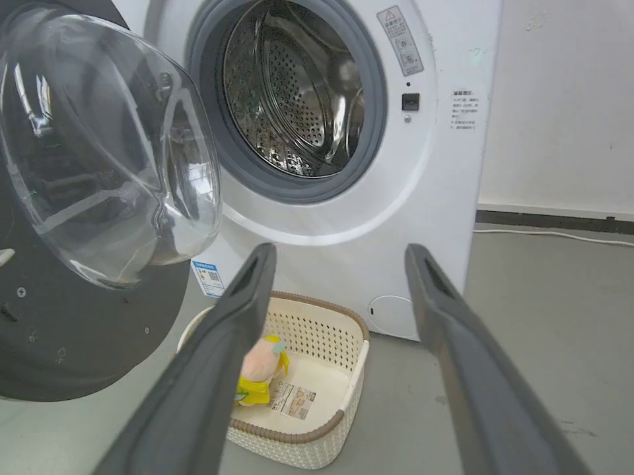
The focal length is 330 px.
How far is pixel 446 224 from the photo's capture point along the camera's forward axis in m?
0.47

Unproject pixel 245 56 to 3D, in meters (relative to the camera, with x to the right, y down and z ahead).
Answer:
(-0.138, -0.351, 0.628)

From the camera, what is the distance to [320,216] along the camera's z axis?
581 mm

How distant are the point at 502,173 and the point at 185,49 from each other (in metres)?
0.85

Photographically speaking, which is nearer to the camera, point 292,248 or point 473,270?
point 292,248

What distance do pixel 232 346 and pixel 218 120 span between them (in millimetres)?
588

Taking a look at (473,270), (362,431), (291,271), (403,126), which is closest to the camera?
(403,126)

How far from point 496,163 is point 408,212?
0.58 m

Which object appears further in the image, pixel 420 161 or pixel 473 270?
pixel 473 270

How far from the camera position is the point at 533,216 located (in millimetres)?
936

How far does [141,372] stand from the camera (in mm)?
703

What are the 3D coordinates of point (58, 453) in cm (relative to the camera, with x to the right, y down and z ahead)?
(-46.6, 39.0, 58.2)

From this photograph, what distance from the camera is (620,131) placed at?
742mm

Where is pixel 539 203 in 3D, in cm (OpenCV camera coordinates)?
(65.1, -10.0, 91.2)

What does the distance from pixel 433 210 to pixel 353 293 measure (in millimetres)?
240

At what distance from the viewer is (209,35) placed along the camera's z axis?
487 millimetres

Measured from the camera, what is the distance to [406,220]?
0.50 metres

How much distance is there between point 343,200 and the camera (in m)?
0.55

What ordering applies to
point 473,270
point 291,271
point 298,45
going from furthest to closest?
point 473,270
point 298,45
point 291,271

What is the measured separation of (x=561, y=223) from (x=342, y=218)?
75.8 cm

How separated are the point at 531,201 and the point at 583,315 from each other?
377mm

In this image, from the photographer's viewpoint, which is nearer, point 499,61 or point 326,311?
point 326,311

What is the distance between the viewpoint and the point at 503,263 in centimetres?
84.4
